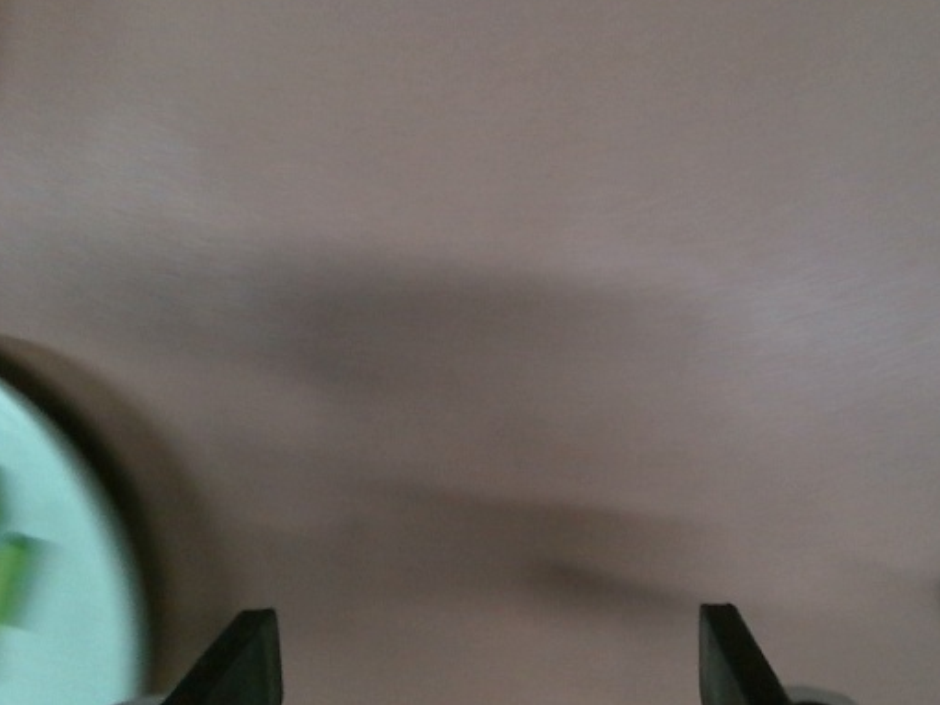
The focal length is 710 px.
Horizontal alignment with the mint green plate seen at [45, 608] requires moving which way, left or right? left
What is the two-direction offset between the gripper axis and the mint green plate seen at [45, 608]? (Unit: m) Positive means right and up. -0.148, -0.028
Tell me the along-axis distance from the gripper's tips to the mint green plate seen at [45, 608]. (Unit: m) 0.062
